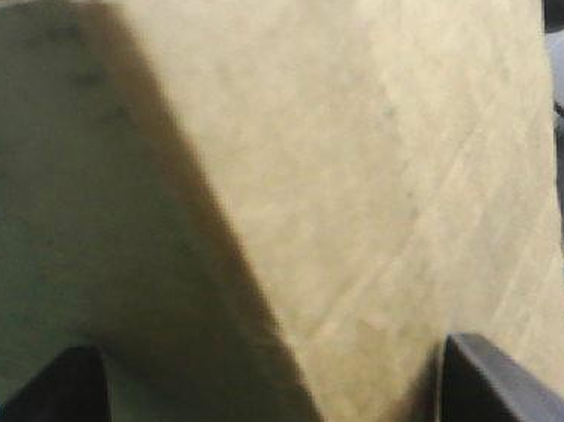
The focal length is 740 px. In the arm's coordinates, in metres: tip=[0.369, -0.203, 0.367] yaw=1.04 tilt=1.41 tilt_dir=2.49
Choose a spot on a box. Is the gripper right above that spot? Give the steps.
Box: at (287, 175)
Going straight down, the gripper lands at: (275, 393)
Offset right in the picture ≈ -0.027 m
Offset up in the picture ≈ -0.009 m, after correcting for the viewing angle (in raw pixels, the point is above the landing spot)
Picture right, in the arm's axes = (cos(yaw), sin(yaw)) = (cos(1.04), sin(1.04)) = (0.506, 0.862)
Picture up, in the arm's axes = (-sin(yaw), cos(yaw)) = (-0.862, 0.506)
Move = offset right × picture right + offset up × picture up = -0.027 × (0.506, 0.862) + (-0.009) × (-0.862, 0.506) = (-0.006, -0.028) m
New position = tip + move = (0.369, -0.203) + (-0.006, -0.028) = (0.363, -0.231) m
Distance to move = √((-0.006)² + (-0.028)²) = 0.029 m
Lined up (within 0.02 m)? 0.029 ≥ 0.02, so no
